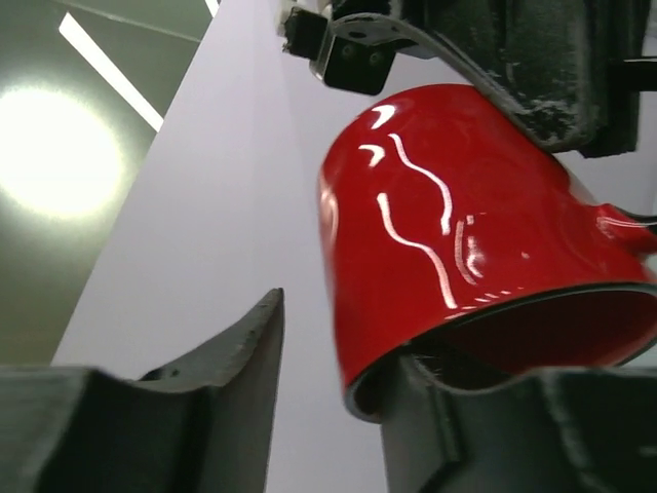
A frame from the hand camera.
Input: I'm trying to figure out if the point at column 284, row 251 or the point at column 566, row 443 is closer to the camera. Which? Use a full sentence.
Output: Looking at the point at column 284, row 251 and the point at column 566, row 443, the camera sits closer to the point at column 566, row 443.
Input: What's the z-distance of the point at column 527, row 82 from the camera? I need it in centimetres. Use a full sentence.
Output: Along the camera's viewing axis, the point at column 527, row 82 is 11.0cm out.
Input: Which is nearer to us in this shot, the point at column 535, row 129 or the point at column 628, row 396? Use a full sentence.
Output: Checking the point at column 535, row 129 against the point at column 628, row 396, the one with less depth is the point at column 628, row 396.
